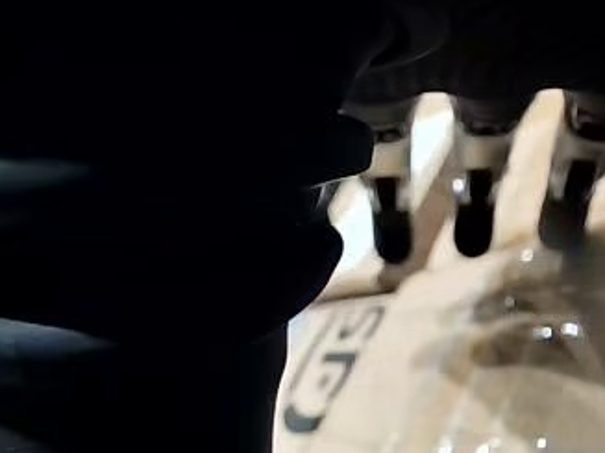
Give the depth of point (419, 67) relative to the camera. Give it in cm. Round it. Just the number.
8

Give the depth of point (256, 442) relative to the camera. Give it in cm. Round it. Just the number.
7

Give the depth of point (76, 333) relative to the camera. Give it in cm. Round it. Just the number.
5

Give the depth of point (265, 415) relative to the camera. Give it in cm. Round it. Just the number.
7

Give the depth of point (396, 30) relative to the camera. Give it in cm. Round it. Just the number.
6

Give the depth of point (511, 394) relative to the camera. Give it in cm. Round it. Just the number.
12

